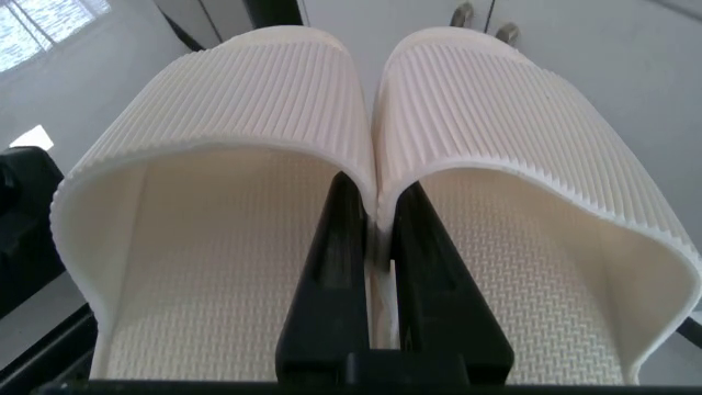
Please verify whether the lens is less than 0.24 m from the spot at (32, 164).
no

